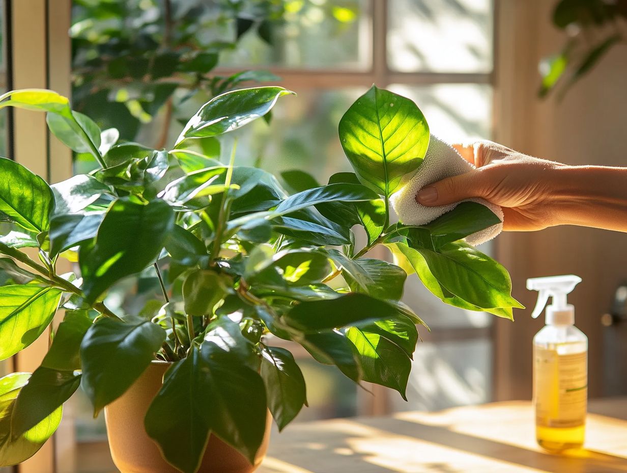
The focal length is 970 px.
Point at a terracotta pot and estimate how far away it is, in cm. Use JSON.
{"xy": [146, 449], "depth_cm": 107.8}
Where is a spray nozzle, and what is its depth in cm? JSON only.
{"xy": [552, 291], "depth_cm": 140.9}
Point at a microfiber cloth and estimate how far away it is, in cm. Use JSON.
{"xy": [430, 175], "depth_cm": 111.7}
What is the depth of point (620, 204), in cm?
128.4
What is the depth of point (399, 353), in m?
1.105
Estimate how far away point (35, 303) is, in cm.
105.7
